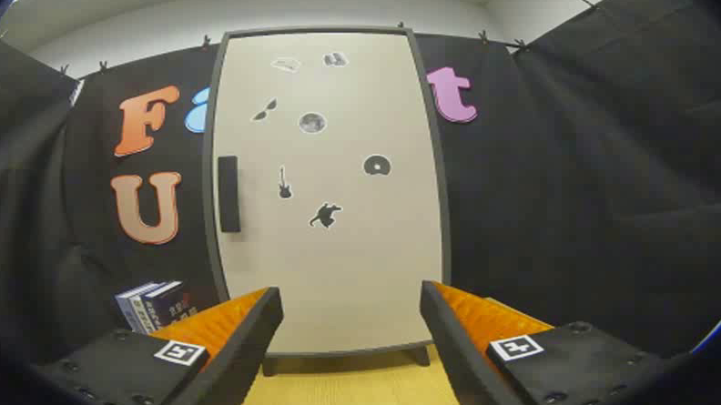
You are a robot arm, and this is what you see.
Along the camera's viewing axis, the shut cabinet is 458 millimeters out.
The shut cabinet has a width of 391 millimeters.
